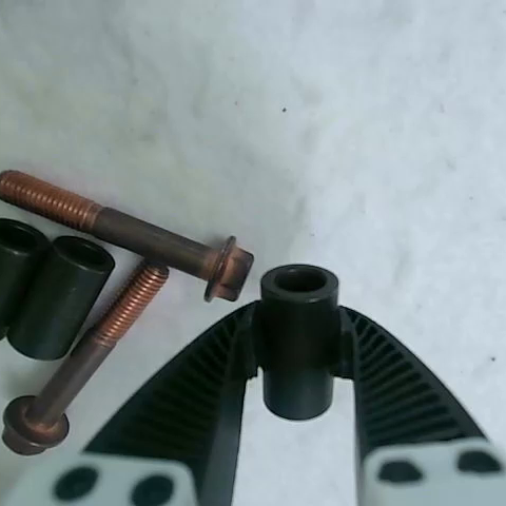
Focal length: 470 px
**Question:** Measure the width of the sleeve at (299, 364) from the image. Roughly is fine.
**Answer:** 2 centimetres or so.

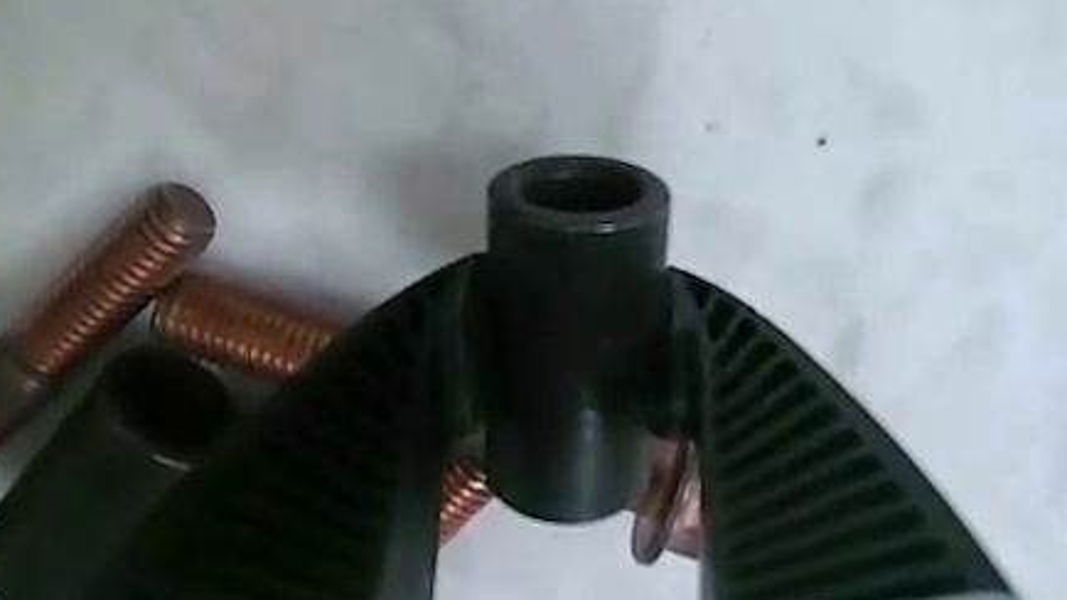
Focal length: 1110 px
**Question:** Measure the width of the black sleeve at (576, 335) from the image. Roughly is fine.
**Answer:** 2 centimetres or so.

